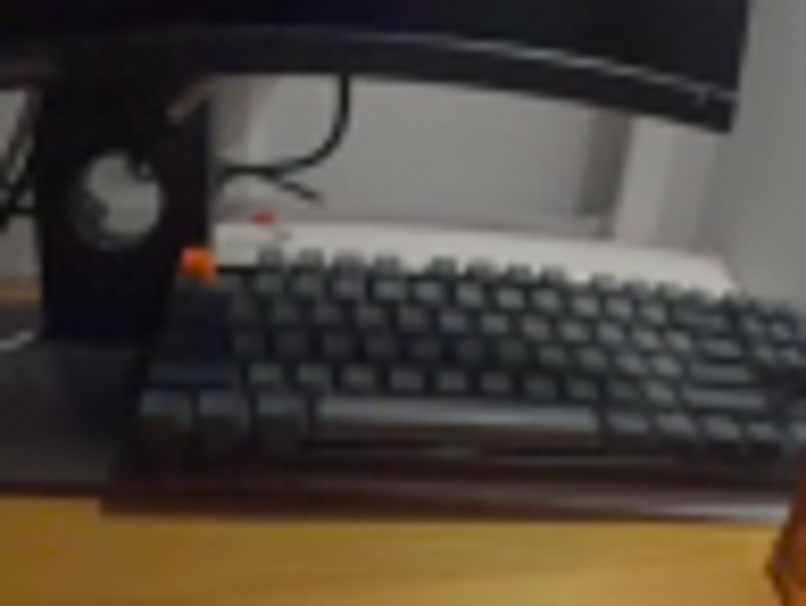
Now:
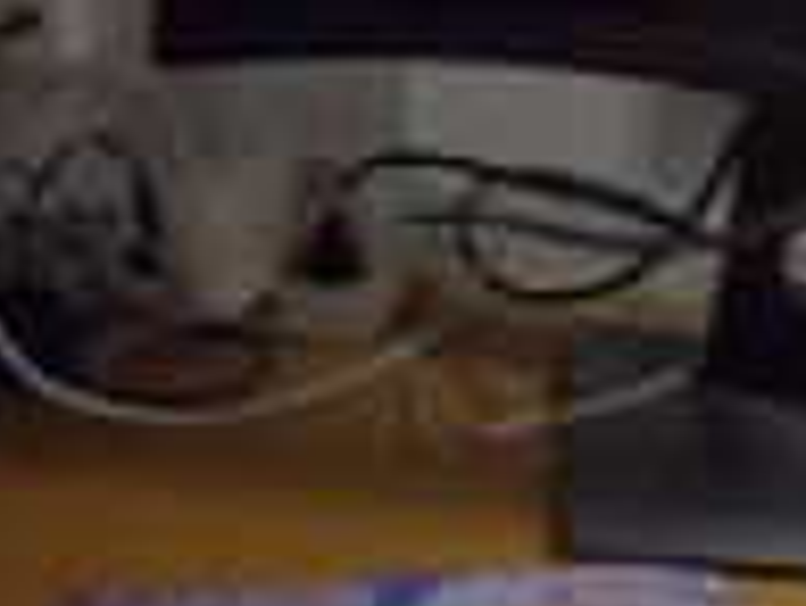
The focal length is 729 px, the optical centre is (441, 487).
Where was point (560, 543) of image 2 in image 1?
out of view
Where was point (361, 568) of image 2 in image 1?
out of view
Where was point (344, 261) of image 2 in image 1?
out of view
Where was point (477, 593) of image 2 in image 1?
out of view
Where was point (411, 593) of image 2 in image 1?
out of view
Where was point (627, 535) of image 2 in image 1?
out of view
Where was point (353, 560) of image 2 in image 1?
out of view
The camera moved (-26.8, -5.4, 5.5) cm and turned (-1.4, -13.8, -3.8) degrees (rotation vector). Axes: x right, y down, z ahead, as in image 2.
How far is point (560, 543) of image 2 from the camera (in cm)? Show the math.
Same point in image 1: out of view, so can't triangulate
Depth by eye ≈ 29.4 cm
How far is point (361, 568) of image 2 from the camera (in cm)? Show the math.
Same point in image 1: out of view, so can't triangulate
Depth by eye ≈ 28.1 cm
